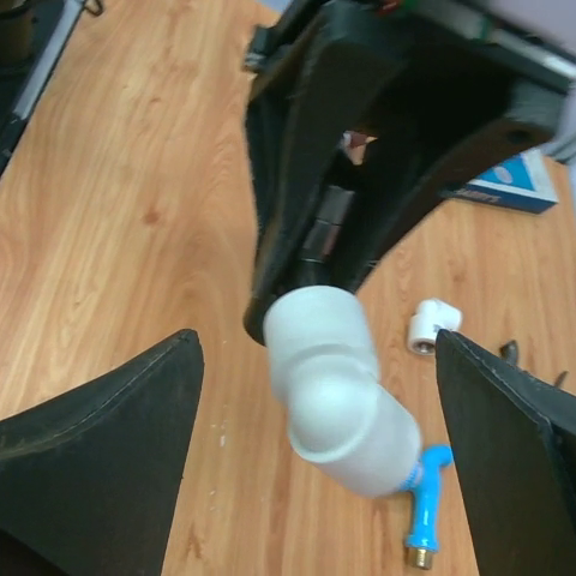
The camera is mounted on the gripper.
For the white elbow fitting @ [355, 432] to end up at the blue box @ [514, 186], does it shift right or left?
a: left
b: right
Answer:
b: right
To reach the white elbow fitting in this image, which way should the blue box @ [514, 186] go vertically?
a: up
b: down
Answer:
b: down
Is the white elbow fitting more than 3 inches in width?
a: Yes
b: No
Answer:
b: No
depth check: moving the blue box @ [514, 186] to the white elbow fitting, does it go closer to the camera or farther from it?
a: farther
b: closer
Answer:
b: closer
